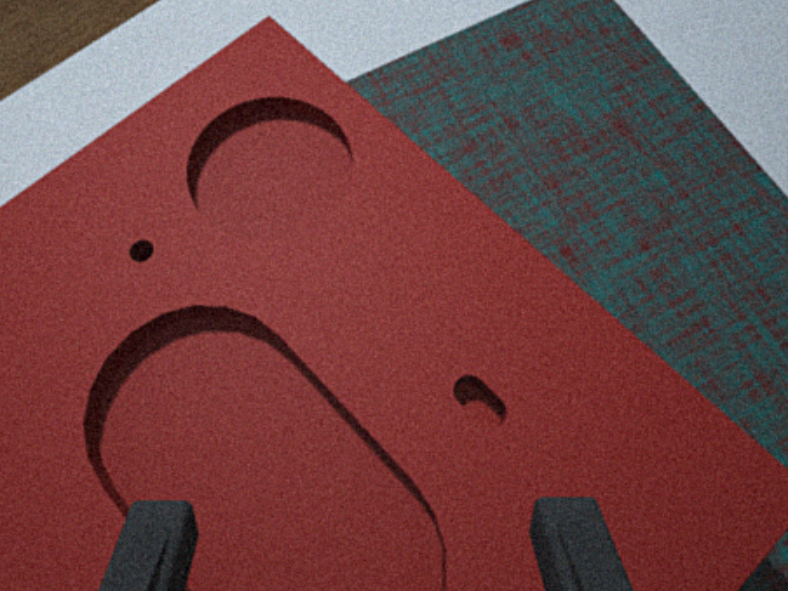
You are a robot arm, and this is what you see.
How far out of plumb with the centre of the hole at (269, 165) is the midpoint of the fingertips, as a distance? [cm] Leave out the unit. 9.2
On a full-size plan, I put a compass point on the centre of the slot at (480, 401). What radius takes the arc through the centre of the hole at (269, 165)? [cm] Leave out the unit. 8.1
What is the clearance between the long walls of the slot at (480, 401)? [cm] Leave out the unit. 0.8
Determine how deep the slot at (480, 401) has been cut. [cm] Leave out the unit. 0.8
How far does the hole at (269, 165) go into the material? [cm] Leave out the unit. 0.7
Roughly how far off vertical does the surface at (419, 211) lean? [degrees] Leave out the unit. 90
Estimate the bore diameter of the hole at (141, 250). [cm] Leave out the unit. 0.6
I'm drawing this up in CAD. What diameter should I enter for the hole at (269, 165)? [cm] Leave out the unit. 4.4
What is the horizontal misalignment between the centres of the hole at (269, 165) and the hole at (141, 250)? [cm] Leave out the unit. 4.0
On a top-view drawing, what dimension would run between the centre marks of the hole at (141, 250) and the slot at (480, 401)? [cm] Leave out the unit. 9.1
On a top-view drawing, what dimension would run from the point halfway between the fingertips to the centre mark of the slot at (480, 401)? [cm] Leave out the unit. 3.7
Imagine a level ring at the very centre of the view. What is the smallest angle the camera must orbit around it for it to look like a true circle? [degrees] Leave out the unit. 21
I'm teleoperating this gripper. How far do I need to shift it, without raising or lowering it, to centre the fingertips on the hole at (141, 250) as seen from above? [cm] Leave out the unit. 8.5
